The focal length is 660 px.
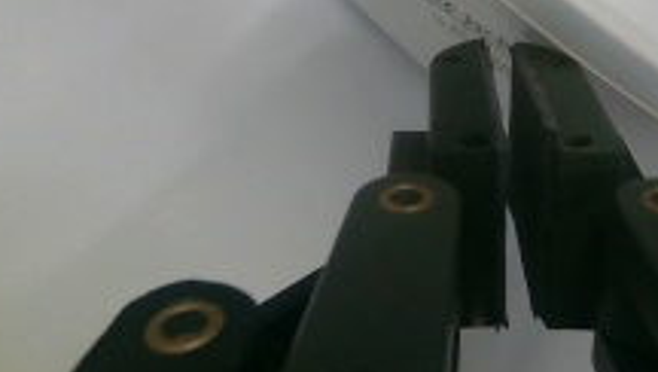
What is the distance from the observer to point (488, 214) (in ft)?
0.266

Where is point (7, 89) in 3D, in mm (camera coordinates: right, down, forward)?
(-63, -20, 143)

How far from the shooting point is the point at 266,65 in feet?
0.479

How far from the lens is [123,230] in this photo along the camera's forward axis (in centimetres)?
13.6

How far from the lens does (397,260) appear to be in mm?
67

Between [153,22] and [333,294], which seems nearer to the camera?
[333,294]

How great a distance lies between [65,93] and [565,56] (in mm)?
100

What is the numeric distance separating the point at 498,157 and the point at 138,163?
3.25 inches

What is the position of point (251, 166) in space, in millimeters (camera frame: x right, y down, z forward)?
(-15, -4, 140)

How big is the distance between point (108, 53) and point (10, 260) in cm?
4.4

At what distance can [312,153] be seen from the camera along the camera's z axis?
14.1 centimetres

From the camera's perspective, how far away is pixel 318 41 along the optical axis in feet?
0.485

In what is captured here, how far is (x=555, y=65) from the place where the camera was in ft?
0.316

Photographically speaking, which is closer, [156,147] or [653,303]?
[653,303]

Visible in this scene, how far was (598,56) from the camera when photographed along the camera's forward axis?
92 mm

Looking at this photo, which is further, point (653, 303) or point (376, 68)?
point (376, 68)

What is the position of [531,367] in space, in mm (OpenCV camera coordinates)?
(40, 36, 129)

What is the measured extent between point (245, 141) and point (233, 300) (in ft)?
0.251

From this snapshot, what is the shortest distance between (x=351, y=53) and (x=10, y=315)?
3.20 inches

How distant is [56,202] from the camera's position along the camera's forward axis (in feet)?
0.450
